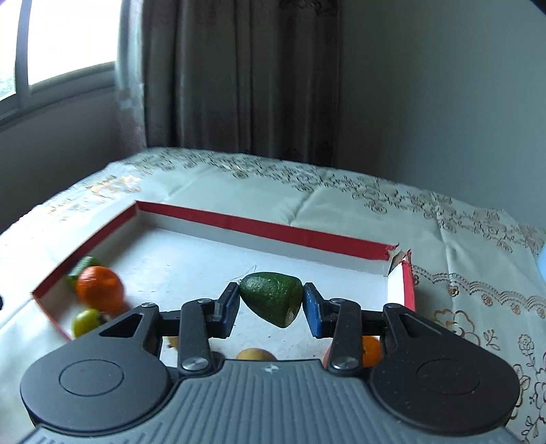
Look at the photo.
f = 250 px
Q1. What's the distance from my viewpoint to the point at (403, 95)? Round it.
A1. Roughly 82 cm.

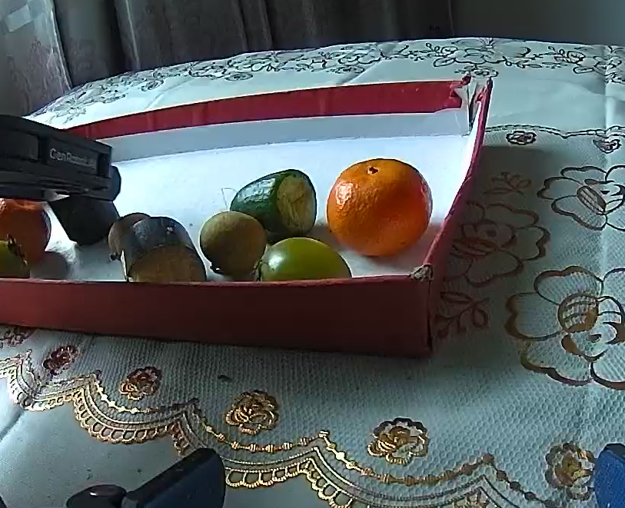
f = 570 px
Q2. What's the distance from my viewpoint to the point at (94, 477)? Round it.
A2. Roughly 18 cm.

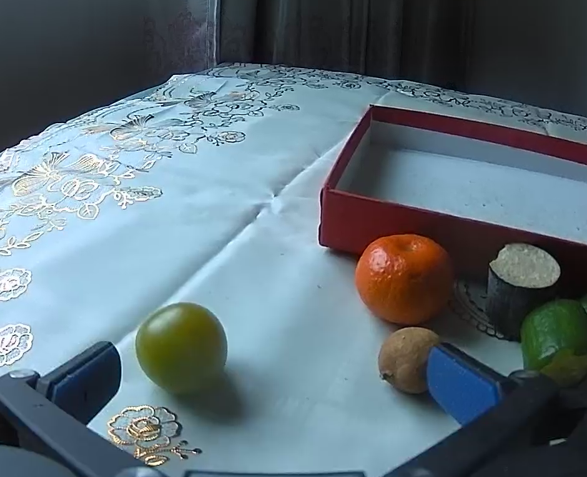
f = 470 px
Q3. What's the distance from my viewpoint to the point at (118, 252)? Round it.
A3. Roughly 25 cm.

